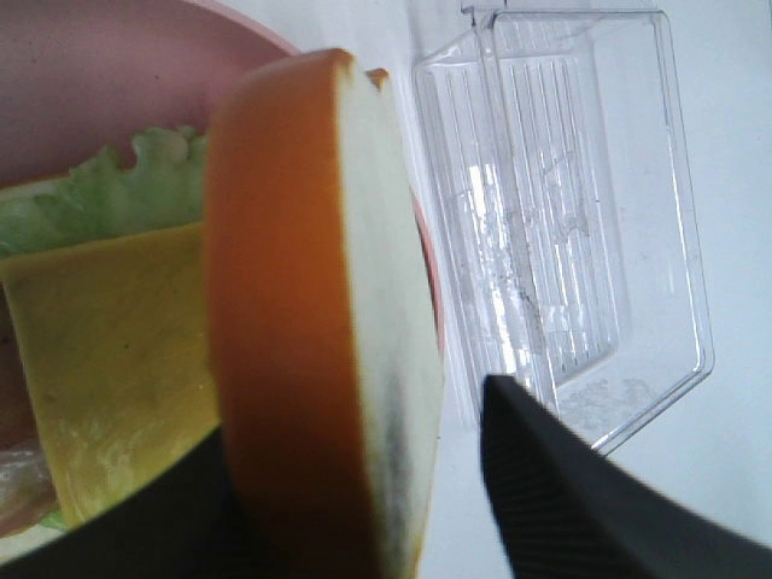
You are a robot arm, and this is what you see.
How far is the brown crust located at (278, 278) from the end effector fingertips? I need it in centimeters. 6.2cm
